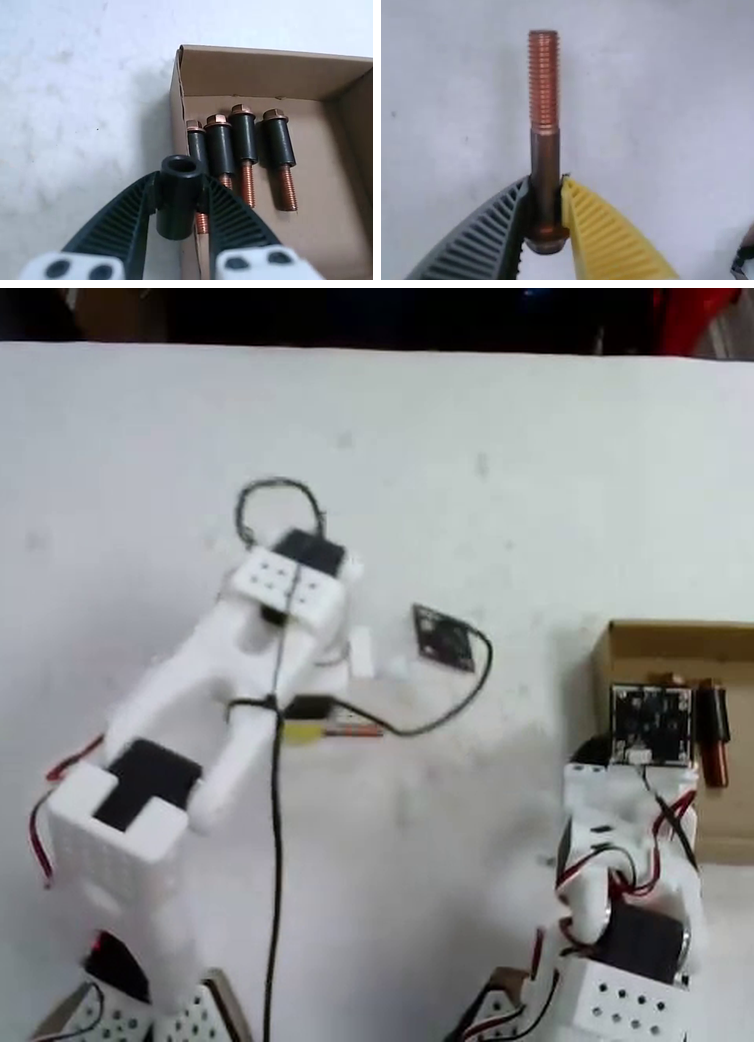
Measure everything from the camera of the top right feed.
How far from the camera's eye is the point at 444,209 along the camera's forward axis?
7.15 inches

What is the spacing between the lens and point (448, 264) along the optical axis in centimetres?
8.7

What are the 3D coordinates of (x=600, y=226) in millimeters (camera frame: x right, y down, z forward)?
(10, 27, 104)

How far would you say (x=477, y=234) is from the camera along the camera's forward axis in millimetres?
96

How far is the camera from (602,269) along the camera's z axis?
3.56 inches

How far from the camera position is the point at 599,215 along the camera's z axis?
0.11 meters

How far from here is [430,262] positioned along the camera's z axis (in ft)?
0.29

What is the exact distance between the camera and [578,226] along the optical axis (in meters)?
0.10

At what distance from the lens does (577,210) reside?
111 mm

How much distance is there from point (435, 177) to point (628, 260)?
11.7 cm

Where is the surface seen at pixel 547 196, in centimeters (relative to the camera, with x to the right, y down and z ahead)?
(-0.7, 2.1, 12.2)

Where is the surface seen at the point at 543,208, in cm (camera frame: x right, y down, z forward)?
(-0.9, 2.5, 12.3)

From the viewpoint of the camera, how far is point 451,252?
91 millimetres
